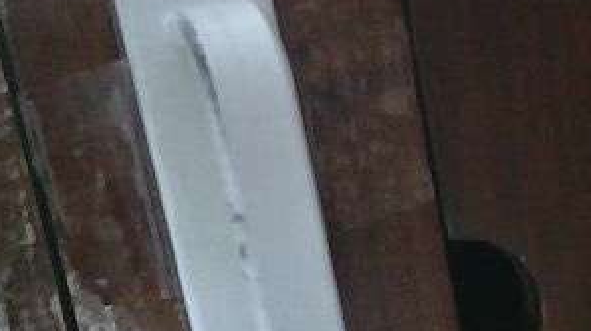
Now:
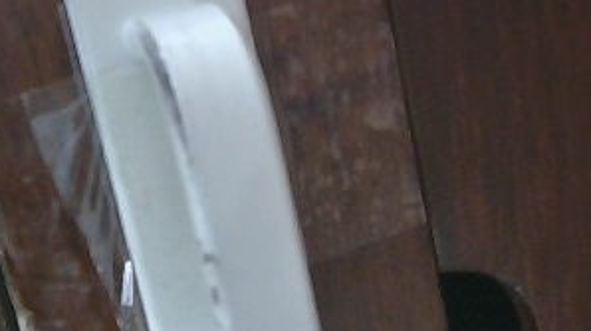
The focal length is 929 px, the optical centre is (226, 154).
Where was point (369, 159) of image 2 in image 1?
[384, 141]
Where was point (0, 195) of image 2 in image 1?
[54, 165]
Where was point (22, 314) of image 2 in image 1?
[70, 272]
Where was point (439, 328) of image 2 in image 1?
[449, 292]
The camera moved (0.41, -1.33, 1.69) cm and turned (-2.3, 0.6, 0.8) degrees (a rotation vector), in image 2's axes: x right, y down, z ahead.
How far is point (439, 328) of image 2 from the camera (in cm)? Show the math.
Same point in image 1: (449, 292)
Lens distortion: small
With the camera's turn undone = (449, 292) rotated by (2.3, -0.6, -0.8) degrees = (439, 251)
Parallax in y = 251 − 328 = -77 px
Pixels from centre = 251 − 154 = 97 px
Depth = (focal length × move down − pixels from centre × move ahead) / parallax = (929 × (-1.33) − 97 × 1.69) / (-77) = (-1235.57 − 163.93) / (-77) = -1399.5 / (-77) = 18.2 cm
